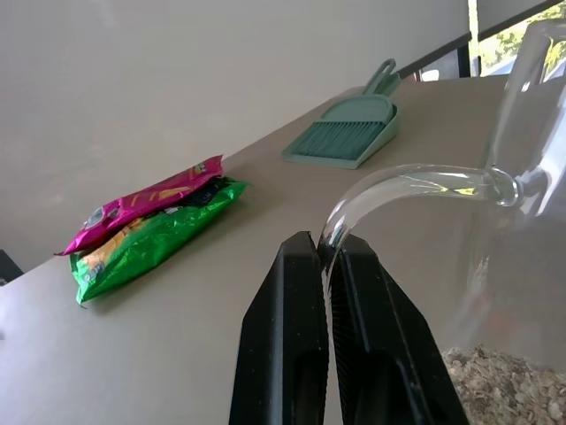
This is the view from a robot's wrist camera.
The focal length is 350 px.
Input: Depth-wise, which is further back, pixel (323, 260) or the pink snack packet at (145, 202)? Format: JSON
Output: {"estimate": "pink snack packet at (145, 202)"}
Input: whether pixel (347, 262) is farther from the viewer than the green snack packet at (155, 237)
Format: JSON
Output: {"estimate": false}
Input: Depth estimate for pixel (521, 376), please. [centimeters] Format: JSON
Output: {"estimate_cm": 10.6}
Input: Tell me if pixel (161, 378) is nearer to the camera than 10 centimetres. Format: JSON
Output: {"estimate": false}
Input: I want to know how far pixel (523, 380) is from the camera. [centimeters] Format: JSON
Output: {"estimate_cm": 10.4}
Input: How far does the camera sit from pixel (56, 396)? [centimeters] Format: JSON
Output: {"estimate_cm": 23.1}
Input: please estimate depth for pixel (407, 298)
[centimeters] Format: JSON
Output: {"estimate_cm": 6.9}
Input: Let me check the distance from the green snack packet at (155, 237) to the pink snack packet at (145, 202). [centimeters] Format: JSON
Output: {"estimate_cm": 6.8}
